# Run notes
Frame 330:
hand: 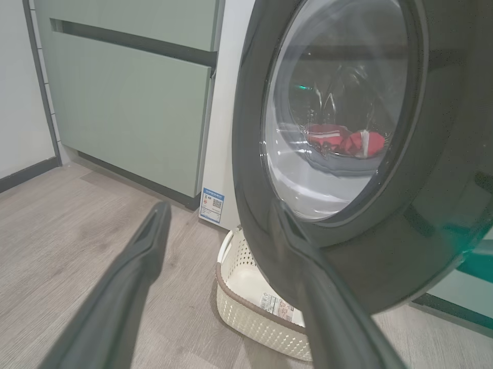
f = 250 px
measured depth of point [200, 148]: 70.7 centimeters
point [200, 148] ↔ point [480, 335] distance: 95.1 centimeters
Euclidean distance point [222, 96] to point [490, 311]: 85.9 centimeters
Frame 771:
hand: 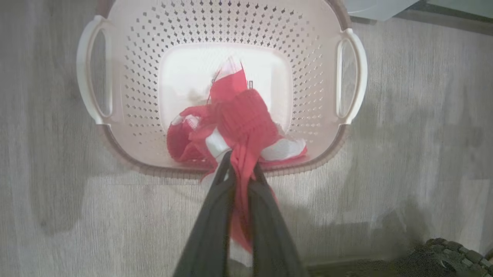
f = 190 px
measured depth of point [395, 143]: 48.9 centimeters
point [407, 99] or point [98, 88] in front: Point [98, 88]
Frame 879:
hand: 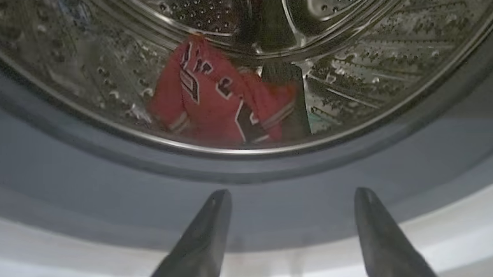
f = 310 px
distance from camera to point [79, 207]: 22.7 centimeters
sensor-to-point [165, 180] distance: 25.6 centimeters
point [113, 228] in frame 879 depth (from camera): 22.6 centimeters
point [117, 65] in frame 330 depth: 68.1 centimeters
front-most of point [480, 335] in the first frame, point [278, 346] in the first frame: Point [278, 346] in the first frame
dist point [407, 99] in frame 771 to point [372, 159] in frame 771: 18.9 centimeters
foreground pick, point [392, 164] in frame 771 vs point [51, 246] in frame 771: Point [51, 246] in frame 771
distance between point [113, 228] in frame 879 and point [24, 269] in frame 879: 9.7 centimeters
